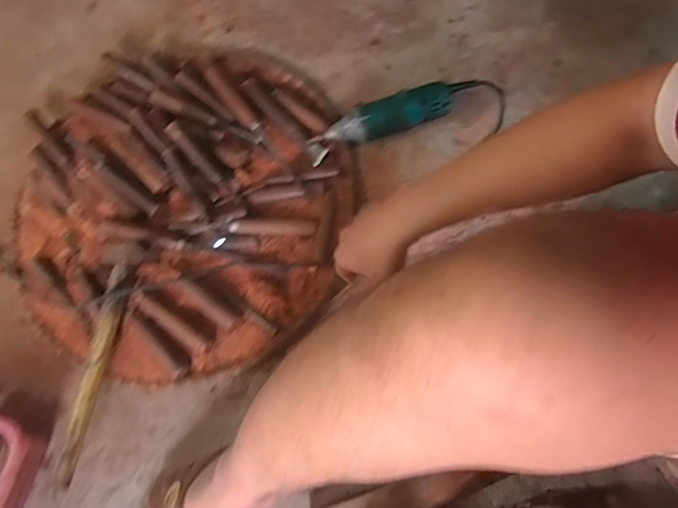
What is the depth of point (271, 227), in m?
0.64
